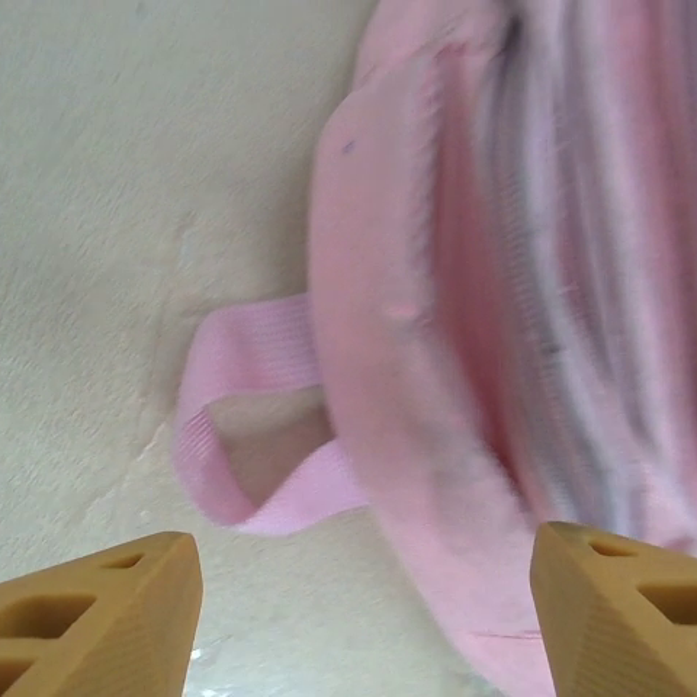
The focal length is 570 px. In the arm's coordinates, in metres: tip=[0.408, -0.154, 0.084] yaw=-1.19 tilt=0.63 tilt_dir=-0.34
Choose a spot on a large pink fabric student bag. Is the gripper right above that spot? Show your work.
Large pink fabric student bag: pixel (559, 318)
Where the gripper would land: (254, 471)
Gap right in the picture ≈ 0.045 m
Gap up in the picture ≈ 0.039 m
Picture right, in the arm's axes = (cos(yaw), sin(yaw)) = (cos(-1.19), sin(-1.19)) = (0.372, -0.928)
Picture up, in the arm's axes = (-sin(yaw), cos(yaw)) = (0.928, 0.372)
Move = gap right × picture right + gap up × picture up = 0.045 × (0.372, -0.928) + 0.039 × (0.928, 0.372) = (0.053, -0.027) m
Target = tip + move = (0.408, -0.154) + (0.053, -0.027) = (0.461, -0.181) m
Length of the move = √(0.053² + (-0.027)²) = 0.059 m
Lined up (within 0.02 m)? 0.059 ≥ 0.02, so no
